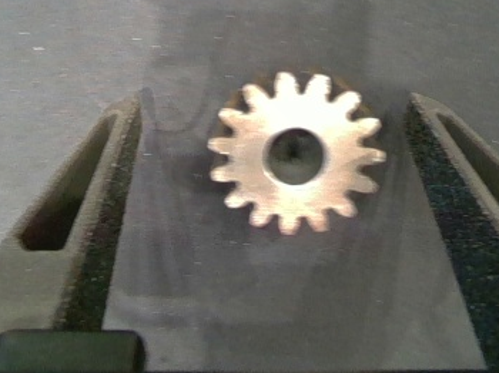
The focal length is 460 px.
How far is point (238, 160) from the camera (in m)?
0.116
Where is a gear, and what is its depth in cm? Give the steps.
Pixel: (298, 153)
Endpoints: (290, 75), (303, 216)
Apparent size = √((303 - 290)² + (216 - 75)²) = 142 px
Actual size ≈ 3.6 cm
Distance from the camera = focal length × actual size / apparent size = 460 × 3.6 / 142 = 11.7 cm
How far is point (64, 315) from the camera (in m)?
0.068
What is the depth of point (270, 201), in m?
0.118
